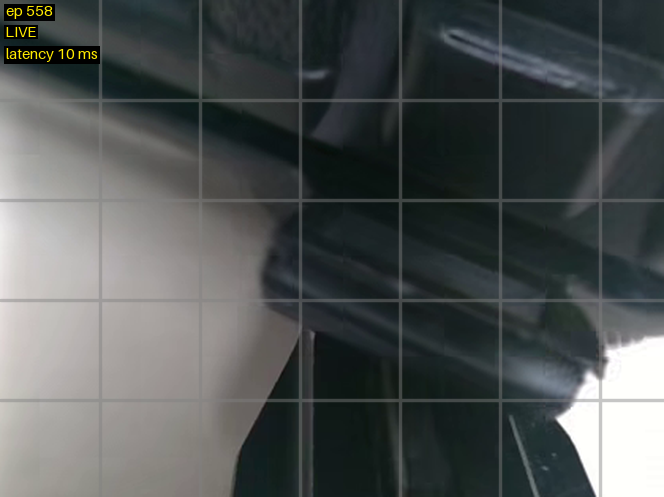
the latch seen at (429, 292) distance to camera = 5.7 centimetres
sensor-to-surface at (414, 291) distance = 5.7 centimetres
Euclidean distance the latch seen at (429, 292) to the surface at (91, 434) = 5.6 centimetres
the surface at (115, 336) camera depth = 8.7 centimetres
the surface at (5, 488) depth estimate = 8.5 centimetres
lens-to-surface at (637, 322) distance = 5.6 centimetres
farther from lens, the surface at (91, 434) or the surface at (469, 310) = The surface at (91, 434)
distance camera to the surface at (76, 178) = 8.8 centimetres
